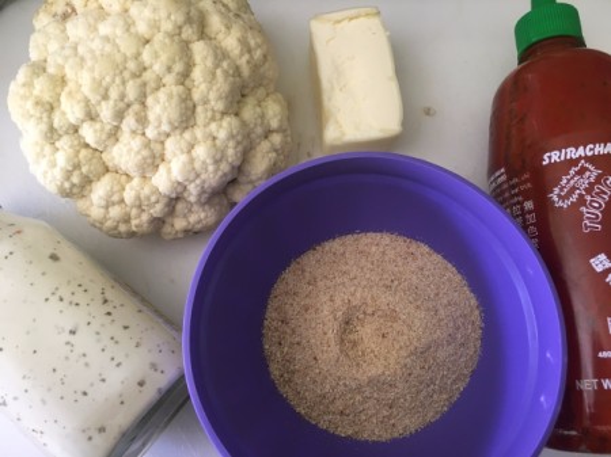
[request] How wide is the brown seasoned crumbs, so I know how far to open the claw (cm)?
[reply] 9.4 centimeters
[request] Does the stick of butter measure less than 1.6 centimeters from side to side?
[reply] no
[request] Measure longest side of the stick of butter. Report lengths in cm.
[reply] 6.2 centimeters
